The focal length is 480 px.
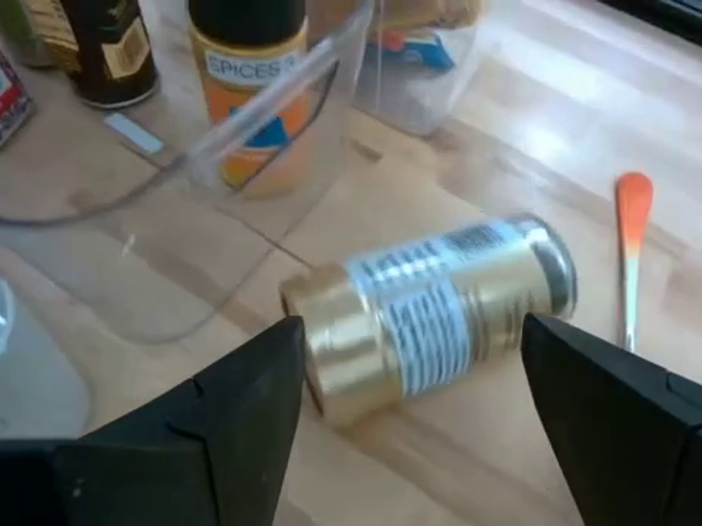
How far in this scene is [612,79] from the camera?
0.341 meters

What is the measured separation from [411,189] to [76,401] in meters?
0.189

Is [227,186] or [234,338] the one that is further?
[227,186]

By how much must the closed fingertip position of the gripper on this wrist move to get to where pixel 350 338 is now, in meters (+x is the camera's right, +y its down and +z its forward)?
(-0.017, 0.007, 0.055)

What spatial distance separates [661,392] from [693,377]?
0.201m

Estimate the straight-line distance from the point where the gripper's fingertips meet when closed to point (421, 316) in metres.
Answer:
0.059

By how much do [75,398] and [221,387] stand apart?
0.471 ft

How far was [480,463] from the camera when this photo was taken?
0.198 metres

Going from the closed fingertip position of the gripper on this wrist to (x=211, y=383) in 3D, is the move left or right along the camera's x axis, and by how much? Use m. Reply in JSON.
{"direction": "left", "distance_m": 0.038}

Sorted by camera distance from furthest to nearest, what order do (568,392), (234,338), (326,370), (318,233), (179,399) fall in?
1. (318,233)
2. (234,338)
3. (326,370)
4. (568,392)
5. (179,399)

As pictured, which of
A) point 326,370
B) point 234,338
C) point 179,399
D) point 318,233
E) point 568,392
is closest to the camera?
point 179,399

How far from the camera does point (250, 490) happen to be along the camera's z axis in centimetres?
7.6

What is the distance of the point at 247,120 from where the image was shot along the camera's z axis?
0.516 ft

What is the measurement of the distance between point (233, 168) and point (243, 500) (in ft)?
0.646

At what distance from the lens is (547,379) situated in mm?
101

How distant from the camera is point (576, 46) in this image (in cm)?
36.0

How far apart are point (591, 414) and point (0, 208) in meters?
0.279

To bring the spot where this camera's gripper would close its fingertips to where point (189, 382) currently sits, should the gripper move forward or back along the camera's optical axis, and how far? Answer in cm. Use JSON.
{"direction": "back", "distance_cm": 3.2}

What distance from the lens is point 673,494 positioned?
63 millimetres

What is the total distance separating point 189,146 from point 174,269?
3.18 inches

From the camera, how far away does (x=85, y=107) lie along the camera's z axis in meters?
0.288

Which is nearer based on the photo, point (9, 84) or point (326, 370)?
point (326, 370)

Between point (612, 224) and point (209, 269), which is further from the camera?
point (612, 224)

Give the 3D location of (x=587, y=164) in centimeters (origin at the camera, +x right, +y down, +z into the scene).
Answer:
(15.0, -6.3, 29.4)

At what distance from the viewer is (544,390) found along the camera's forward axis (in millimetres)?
103

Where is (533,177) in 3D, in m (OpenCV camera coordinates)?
(0.111, -0.052, 0.285)

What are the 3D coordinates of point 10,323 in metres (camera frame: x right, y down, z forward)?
(-0.091, 0.016, 0.132)
